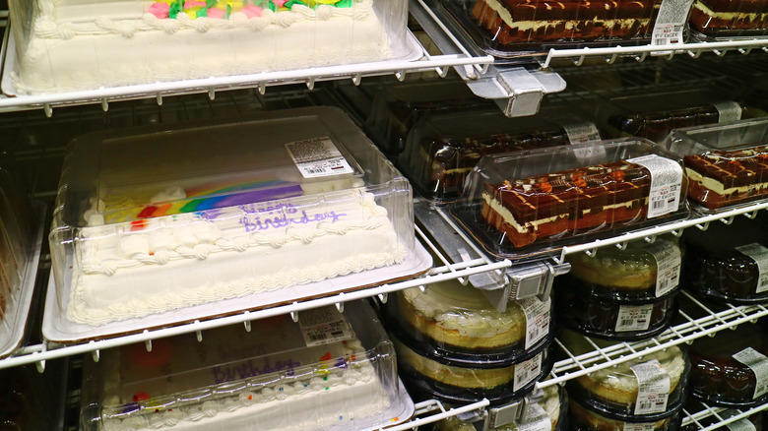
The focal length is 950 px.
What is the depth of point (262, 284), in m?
1.047
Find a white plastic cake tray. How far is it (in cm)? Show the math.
Location: (223, 308)
Edge pixels: (42, 329), (429, 267)
Size in pixels = √((429 - 42)² + (329 - 267)²) = 392 px
True size ≈ 42.4 cm
Distance from the camera = focal length × true size / size in pixels = 950 × 42.4 / 392 = 102.8 cm
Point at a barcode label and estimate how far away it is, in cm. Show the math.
Location: (318, 157)
Edge pixels: (286, 148), (352, 168)
Size in pixels = √((352 - 286)² + (168 - 148)²) = 69 px
True size ≈ 8.5 cm
Distance from the camera = focal length × true size / size in pixels = 950 × 8.5 / 69 = 117.0 cm
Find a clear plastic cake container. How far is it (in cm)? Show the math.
Location: (224, 219)
Edge pixels: (50, 243), (411, 193)
Size in pixels = √((411 - 50)² + (243 - 193)²) = 364 px
True size ≈ 41.6 cm
Distance from the camera = focal length × true size / size in pixels = 950 × 41.6 / 364 = 108.6 cm
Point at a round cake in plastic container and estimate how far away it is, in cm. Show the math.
Location: (468, 324)
Edge pixels: (385, 312), (548, 334)
Size in pixels = √((548 - 385)² + (334 - 312)²) = 164 px
True size ≈ 20.9 cm
Distance from the camera = focal length × true size / size in pixels = 950 × 20.9 / 164 = 121.1 cm
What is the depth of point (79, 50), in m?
0.959
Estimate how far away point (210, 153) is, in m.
1.184
